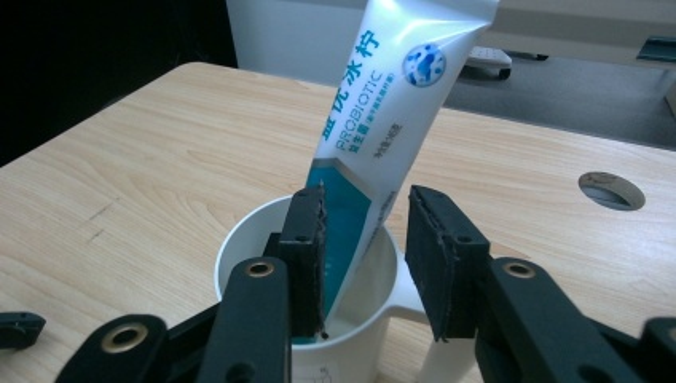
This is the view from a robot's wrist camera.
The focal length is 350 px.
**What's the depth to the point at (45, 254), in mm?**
271 millimeters

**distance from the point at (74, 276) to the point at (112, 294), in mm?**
38 millimeters

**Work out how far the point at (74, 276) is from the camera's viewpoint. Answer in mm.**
255 millimeters

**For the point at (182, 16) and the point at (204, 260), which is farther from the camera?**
the point at (182, 16)

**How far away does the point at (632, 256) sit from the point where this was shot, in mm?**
253 millimeters

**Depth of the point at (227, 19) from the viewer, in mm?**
1433 millimeters

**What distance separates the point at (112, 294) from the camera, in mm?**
245 millimeters

